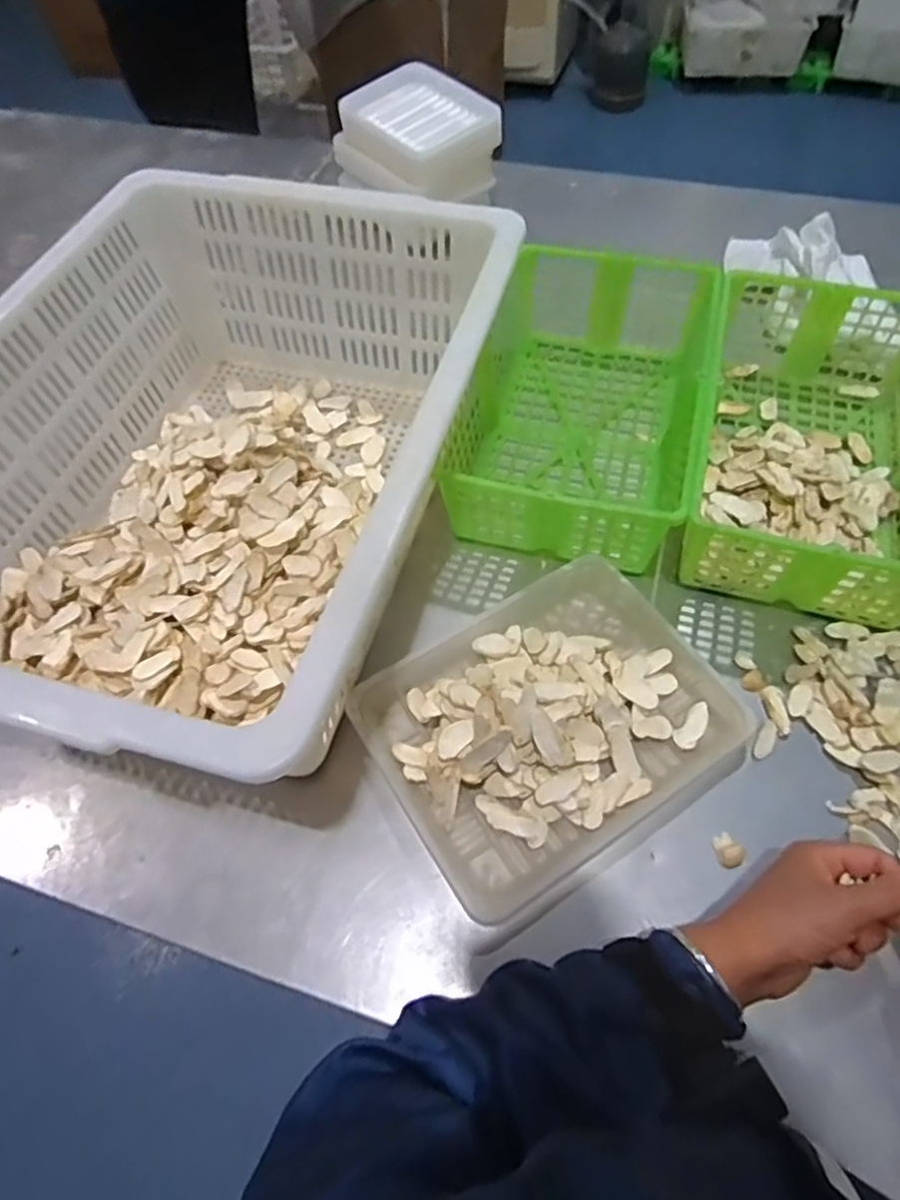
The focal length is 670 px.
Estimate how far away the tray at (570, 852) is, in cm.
51.1
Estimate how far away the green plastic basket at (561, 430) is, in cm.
64.7
